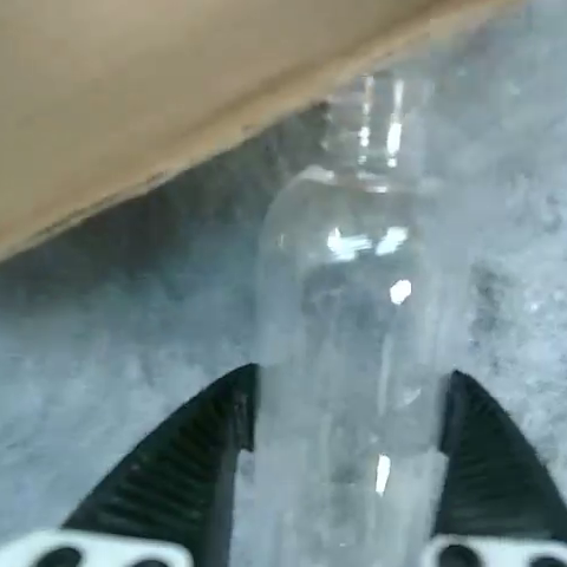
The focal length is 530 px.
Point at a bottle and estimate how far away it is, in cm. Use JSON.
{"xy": [362, 284], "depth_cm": 11.7}
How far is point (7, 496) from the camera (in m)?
0.16
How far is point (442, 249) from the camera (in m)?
0.12
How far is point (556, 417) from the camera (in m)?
0.14
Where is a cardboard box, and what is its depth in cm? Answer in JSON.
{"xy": [76, 103], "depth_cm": 11.3}
